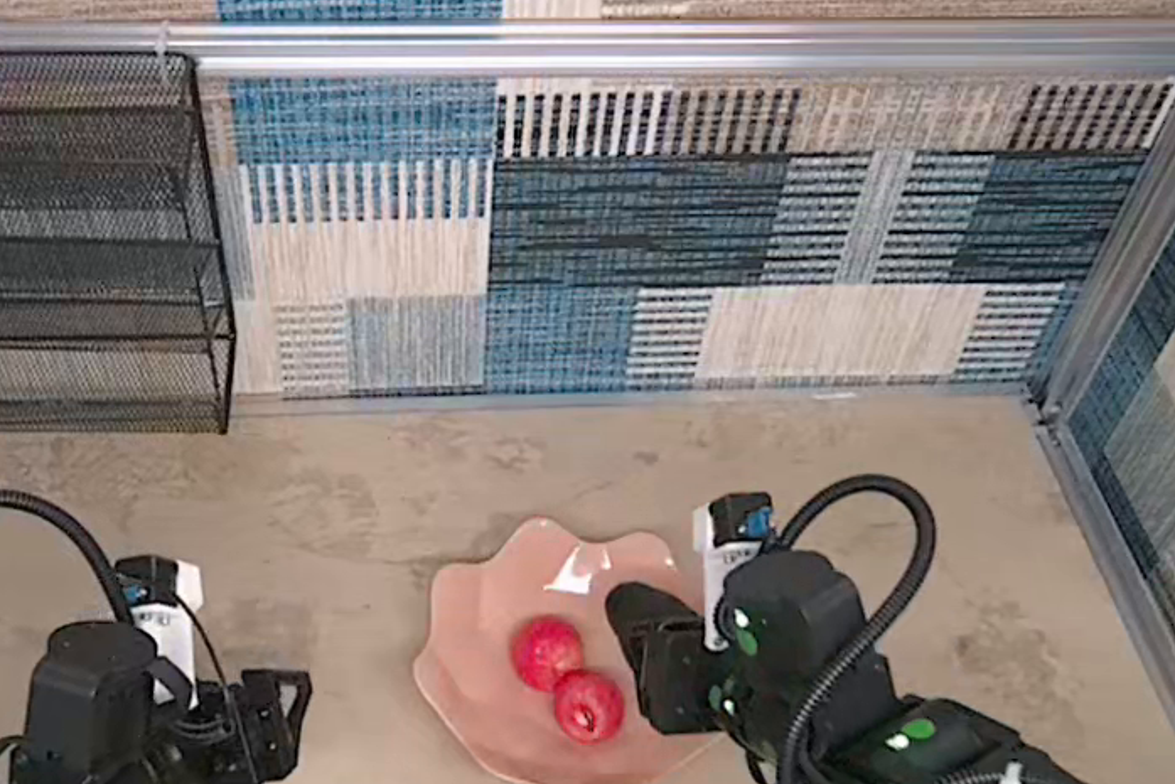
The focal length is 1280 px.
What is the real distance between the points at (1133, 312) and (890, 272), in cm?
22.0
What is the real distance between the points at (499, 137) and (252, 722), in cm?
55.4
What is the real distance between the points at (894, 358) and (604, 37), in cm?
47.8
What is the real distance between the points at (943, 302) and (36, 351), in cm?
85.5
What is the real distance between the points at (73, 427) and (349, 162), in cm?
38.1
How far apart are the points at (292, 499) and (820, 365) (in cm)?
53.4
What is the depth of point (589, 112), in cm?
104.1
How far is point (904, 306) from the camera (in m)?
1.20
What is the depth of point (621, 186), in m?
1.10
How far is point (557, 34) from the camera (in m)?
0.97
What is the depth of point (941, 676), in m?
1.04
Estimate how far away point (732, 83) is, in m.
1.03
